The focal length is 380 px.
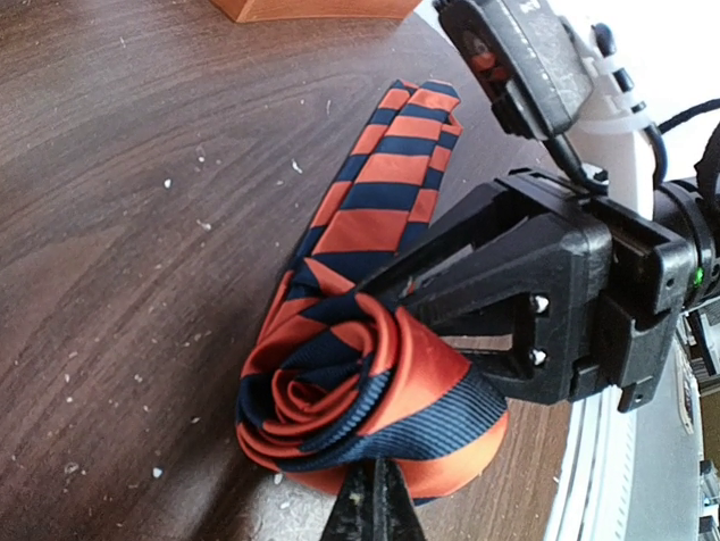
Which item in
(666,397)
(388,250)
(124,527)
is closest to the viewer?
(124,527)

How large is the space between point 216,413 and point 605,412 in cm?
30.9

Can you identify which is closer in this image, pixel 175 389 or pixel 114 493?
pixel 114 493

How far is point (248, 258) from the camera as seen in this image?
149mm

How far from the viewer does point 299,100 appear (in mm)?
210

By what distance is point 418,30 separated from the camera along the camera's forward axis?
1.309 ft

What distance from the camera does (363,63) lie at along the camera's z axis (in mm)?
277

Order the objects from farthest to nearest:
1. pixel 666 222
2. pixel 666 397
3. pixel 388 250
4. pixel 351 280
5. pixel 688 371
pixel 688 371
pixel 666 397
pixel 388 250
pixel 351 280
pixel 666 222

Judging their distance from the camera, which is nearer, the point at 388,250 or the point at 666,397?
the point at 388,250

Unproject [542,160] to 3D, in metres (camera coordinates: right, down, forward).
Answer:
(0.229, -0.140, 0.431)

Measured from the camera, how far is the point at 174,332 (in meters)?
0.120

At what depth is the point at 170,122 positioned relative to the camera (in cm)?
15.4

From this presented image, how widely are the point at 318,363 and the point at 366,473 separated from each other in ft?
0.110

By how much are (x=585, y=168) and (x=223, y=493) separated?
0.529ft

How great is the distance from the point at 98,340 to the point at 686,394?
73.7 cm

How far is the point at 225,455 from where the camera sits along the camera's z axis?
0.366ft

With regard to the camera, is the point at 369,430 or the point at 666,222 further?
the point at 666,222

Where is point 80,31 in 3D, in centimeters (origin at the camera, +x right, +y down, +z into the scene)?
(-15.1, -13.0, 14.0)

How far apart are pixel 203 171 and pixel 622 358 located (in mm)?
172

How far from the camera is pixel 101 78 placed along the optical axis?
0.139m

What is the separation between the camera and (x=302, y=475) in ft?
0.297

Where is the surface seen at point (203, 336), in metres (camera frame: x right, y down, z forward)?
(-0.055, 0.023, 0.126)

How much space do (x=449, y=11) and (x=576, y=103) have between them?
4.5cm
